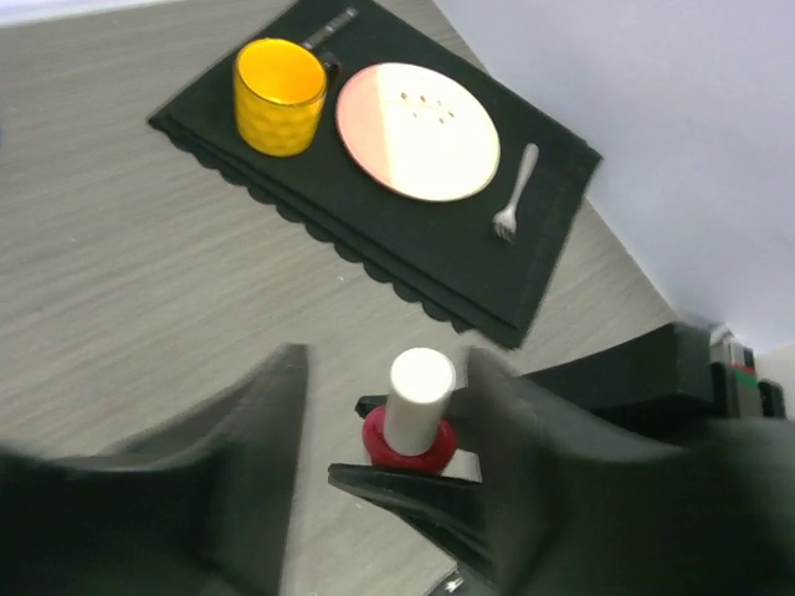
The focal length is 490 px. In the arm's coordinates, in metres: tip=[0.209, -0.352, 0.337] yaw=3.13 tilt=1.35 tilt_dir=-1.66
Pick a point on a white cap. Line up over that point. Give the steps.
White cap: at (424, 373)
Spot straight below the gripper: (281, 476)
Gap right in the picture ≈ 0.000 m
Gap up in the picture ≈ -0.013 m, after correcting for the viewing angle (in raw pixels, the point is above the landing spot)
Picture right, in the arm's axes = (cos(yaw), sin(yaw)) = (cos(3.13), sin(3.13)) = (-1.000, 0.012)
Picture up, in the arm's axes = (-sin(yaw), cos(yaw)) = (-0.012, -1.000)
Move = gap right × picture right + gap up × picture up = 0.000 × (-1.000, 0.012) + (-0.013) × (-0.012, -1.000) = (0.000, 0.013) m
Goal = tip + move = (0.209, -0.352) + (0.000, 0.013) = (0.209, -0.339) m
Length of the move = √(0.000² + 0.013²) = 0.013 m
Lined up to begin with (within 0.02 m)? 0.013 < 0.02, so yes
